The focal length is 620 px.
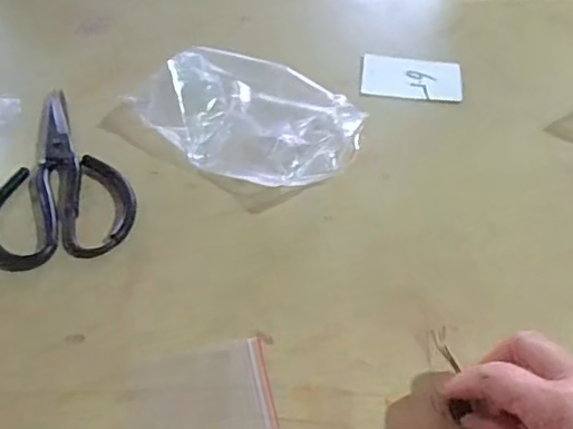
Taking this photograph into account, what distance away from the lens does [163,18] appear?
622 millimetres

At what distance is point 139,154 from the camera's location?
49.6 centimetres

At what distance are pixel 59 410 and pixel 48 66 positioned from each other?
337 millimetres

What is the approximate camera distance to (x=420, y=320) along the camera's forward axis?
1.332 feet

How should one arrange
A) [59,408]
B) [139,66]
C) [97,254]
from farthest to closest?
1. [139,66]
2. [97,254]
3. [59,408]

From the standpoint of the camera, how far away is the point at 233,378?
0.376 m

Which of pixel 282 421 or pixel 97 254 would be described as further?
pixel 97 254

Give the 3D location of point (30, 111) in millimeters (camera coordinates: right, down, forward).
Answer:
(-215, -86, 528)

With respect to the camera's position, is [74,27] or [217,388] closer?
[217,388]

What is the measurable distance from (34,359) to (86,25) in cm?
36.7

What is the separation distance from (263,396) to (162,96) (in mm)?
254

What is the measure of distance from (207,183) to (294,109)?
0.288 feet

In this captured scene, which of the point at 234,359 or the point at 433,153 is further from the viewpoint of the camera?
the point at 433,153

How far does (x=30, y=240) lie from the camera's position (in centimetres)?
44.0

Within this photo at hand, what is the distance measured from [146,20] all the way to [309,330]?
378 millimetres

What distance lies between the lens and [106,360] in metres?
0.378

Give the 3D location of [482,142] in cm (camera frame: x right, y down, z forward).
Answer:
(16.6, -6.1, 52.1)

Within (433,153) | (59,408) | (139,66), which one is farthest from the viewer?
(139,66)

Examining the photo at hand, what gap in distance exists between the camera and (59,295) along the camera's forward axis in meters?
0.411

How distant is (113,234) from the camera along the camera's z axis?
0.445 m

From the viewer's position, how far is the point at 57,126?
1.660 ft

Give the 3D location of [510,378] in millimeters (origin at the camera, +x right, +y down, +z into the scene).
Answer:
(116, 85, 316)

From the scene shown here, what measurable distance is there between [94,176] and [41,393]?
0.176m
